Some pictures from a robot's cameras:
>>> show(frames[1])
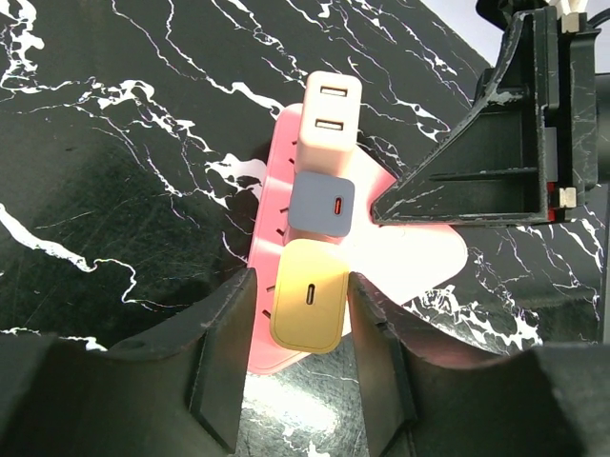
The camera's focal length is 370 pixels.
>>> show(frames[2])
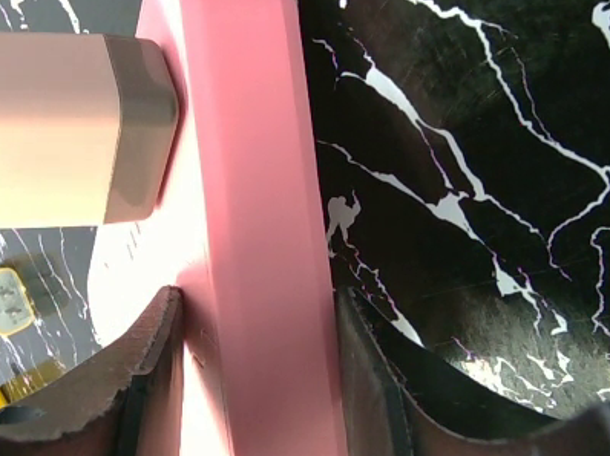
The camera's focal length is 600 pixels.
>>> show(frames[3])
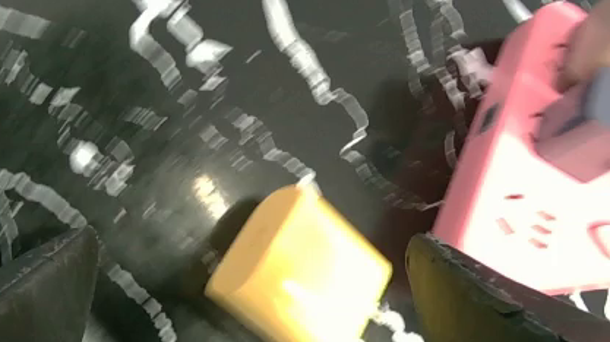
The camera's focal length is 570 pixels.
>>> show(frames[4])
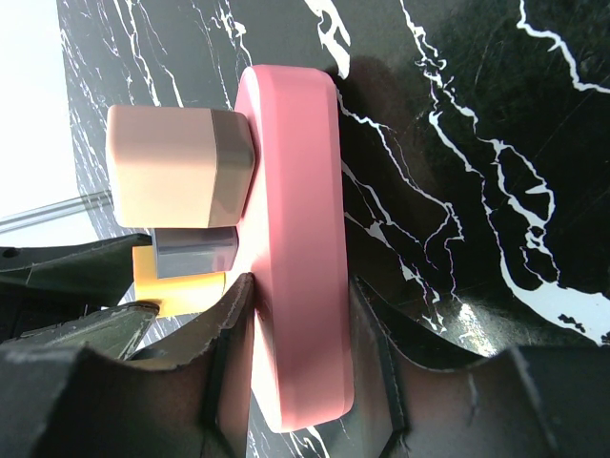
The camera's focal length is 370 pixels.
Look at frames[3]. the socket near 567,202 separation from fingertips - 14 cm
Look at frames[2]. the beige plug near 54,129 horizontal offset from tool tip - Left by 4 cm
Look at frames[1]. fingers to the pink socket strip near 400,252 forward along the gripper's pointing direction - 4 cm
